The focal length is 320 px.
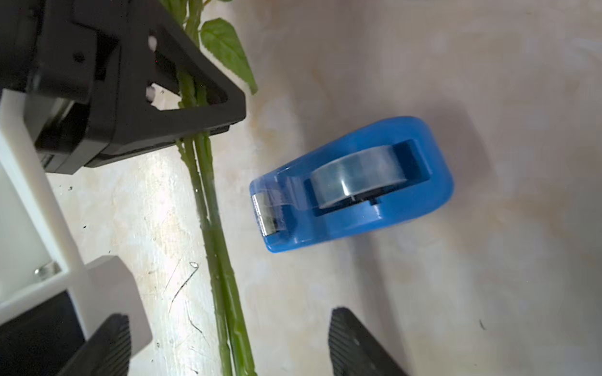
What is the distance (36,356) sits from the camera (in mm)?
82

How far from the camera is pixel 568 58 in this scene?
23.8 centimetres

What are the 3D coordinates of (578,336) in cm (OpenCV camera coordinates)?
(14.9, 7.4, 23.0)

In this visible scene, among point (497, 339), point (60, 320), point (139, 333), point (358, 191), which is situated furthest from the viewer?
point (497, 339)

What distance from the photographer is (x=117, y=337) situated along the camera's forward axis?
85 millimetres

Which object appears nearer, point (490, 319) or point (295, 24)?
point (490, 319)

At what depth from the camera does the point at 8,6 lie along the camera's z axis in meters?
0.07

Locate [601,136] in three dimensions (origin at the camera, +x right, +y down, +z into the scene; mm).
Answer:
(173, -31, 234)

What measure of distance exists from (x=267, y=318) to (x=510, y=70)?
0.23 m

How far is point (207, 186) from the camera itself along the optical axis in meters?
0.15

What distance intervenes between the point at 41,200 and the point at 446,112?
0.790ft

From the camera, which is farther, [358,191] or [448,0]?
[448,0]

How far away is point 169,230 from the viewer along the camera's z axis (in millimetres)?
260

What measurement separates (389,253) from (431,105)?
0.325 feet

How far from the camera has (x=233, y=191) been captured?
256mm

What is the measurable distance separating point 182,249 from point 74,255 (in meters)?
0.17

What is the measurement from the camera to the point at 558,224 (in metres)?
0.23

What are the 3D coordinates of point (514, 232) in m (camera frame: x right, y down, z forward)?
(0.125, 0.023, 0.236)

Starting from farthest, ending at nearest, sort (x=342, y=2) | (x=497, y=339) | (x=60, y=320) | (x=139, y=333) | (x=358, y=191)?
(x=342, y=2) → (x=497, y=339) → (x=358, y=191) → (x=139, y=333) → (x=60, y=320)

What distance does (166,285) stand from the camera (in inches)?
10.12

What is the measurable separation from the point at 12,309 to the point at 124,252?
20.0cm

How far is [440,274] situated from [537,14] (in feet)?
0.56

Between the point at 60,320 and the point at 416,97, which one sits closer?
the point at 60,320
